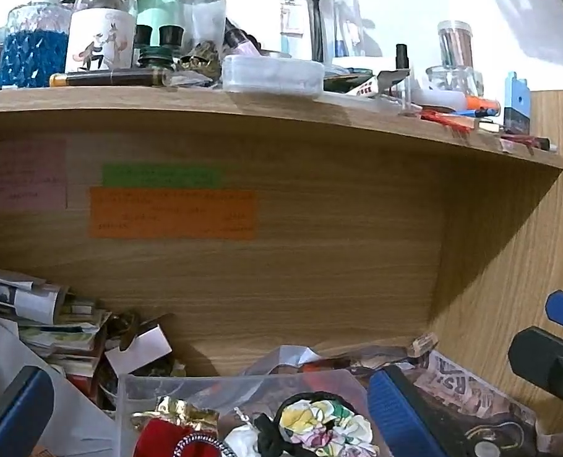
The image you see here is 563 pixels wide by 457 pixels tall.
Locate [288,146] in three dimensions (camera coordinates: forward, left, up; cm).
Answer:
(47.8, -1.1, 10.4)

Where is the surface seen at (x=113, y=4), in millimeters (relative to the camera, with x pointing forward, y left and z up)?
(229, 116, 173)

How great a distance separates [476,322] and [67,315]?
548 millimetres

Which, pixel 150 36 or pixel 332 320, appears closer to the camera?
pixel 150 36

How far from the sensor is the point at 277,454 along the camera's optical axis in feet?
0.87

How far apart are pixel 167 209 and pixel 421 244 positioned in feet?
1.26

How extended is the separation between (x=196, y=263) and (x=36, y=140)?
0.829 ft

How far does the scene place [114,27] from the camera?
227mm

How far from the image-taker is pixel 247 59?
21.6 centimetres

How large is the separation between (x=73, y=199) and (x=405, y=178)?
0.45 meters

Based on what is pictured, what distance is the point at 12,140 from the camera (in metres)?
0.36

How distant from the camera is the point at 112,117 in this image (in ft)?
0.87

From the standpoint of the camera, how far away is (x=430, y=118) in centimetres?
29.8

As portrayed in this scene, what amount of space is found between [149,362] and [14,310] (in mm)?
166

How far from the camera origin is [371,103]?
274 mm

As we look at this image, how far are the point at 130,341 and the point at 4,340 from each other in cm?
14.0

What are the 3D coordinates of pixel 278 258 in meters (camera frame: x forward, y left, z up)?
(0.504, 0.004, -0.039)

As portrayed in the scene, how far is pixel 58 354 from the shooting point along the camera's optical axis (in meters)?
0.32

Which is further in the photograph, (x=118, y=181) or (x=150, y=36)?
(x=118, y=181)

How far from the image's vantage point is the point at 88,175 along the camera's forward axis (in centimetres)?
40.4

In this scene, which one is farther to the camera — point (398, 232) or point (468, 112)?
point (398, 232)

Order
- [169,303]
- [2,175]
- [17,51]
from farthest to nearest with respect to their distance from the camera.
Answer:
1. [169,303]
2. [2,175]
3. [17,51]

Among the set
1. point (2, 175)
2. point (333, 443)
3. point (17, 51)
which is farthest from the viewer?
point (2, 175)
